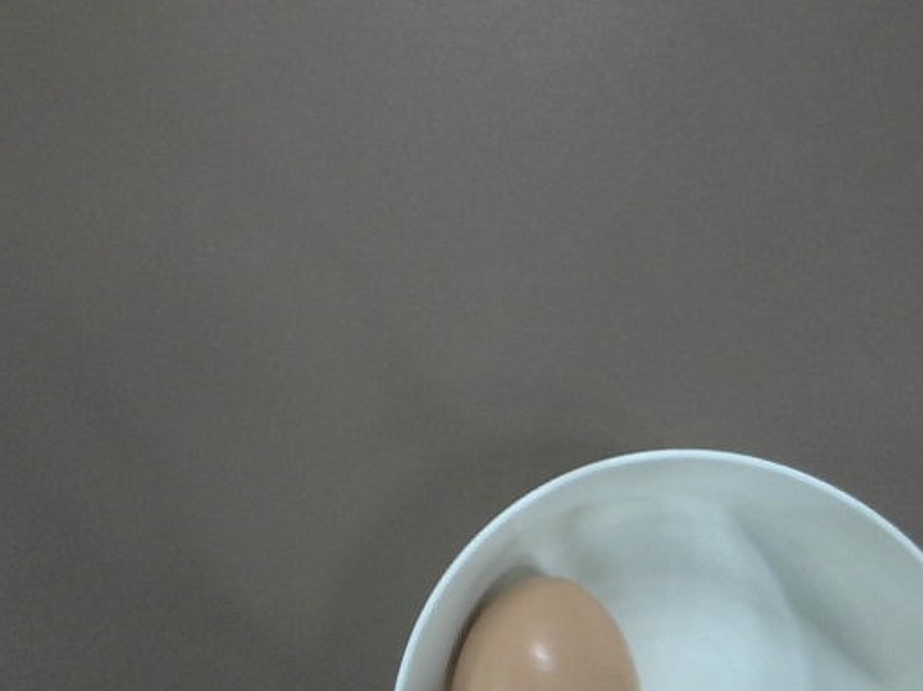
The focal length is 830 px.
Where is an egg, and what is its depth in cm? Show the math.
Pixel: (542, 681)
Opposite edges: (453, 674), (635, 674)
Apparent span = 635 - 453 = 182 px
Real span ≈ 3.9 cm
Depth = focal length · real span / apparent span = 830 · 3.9 / 182 = 17.8 cm
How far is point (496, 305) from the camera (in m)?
0.22
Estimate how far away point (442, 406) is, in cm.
21.8
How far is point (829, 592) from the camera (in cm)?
19.3
